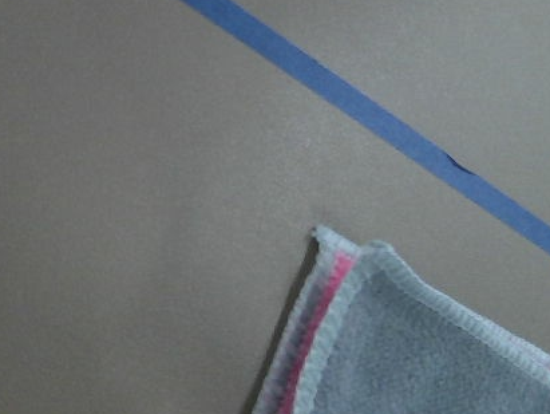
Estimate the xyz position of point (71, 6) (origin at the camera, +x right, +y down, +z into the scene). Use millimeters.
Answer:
(-56, -55, 170)

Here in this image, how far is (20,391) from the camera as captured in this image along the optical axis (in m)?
0.145

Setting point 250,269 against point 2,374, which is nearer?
point 2,374

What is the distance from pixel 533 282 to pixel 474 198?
38 millimetres

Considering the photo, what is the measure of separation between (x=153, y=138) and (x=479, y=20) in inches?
5.53

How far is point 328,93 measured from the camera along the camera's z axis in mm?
205

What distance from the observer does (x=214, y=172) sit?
0.592ft

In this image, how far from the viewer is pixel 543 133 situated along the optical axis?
25.0cm

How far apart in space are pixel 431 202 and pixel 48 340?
13.2 cm

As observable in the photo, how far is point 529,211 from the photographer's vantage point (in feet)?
0.779

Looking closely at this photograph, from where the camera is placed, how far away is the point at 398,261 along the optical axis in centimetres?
19.8

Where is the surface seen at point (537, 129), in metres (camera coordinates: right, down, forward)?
(0.099, -0.029, 0.248)

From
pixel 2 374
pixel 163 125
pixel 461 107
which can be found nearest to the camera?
pixel 2 374

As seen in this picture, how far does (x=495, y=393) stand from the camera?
0.672ft

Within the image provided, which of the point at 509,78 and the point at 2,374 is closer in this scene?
the point at 2,374

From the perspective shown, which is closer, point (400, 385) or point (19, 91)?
point (19, 91)

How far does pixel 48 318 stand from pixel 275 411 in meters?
0.068

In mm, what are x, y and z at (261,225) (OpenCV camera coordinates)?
(-4, 6, 184)

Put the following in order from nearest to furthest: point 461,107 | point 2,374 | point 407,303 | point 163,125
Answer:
point 2,374 → point 163,125 → point 407,303 → point 461,107

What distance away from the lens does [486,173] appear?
0.231 metres

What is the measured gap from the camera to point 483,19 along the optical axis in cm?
24.5

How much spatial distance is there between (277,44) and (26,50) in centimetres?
7.7

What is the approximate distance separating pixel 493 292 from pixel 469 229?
2.3cm
